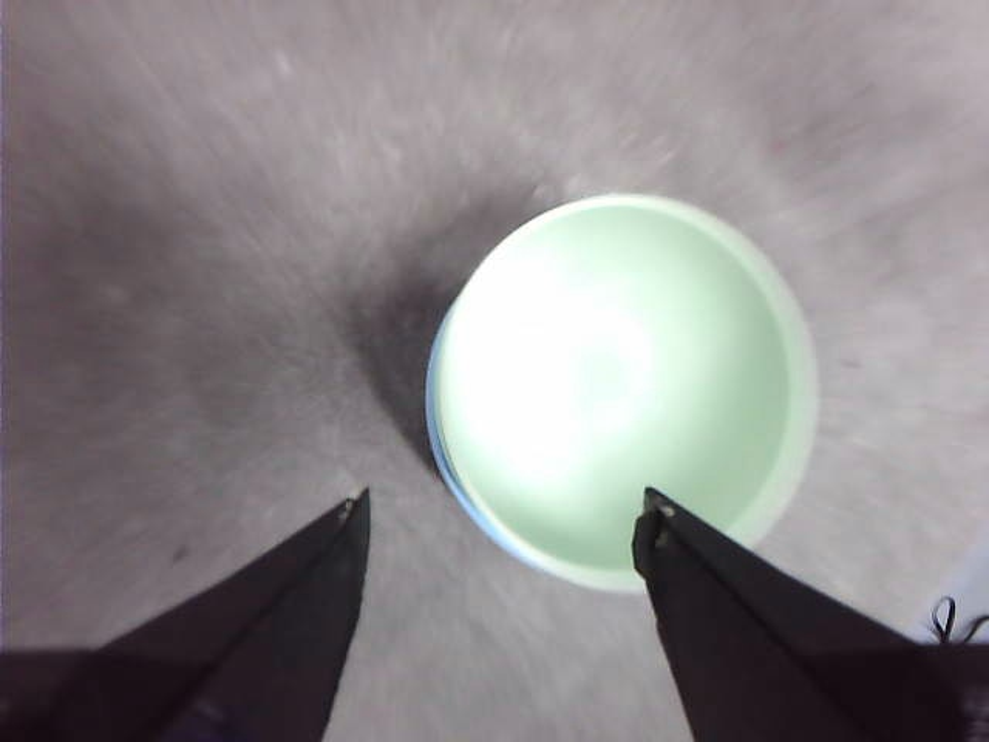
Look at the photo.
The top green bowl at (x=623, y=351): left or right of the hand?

Right.

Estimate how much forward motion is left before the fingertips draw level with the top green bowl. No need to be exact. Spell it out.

Two hundred one millimetres.

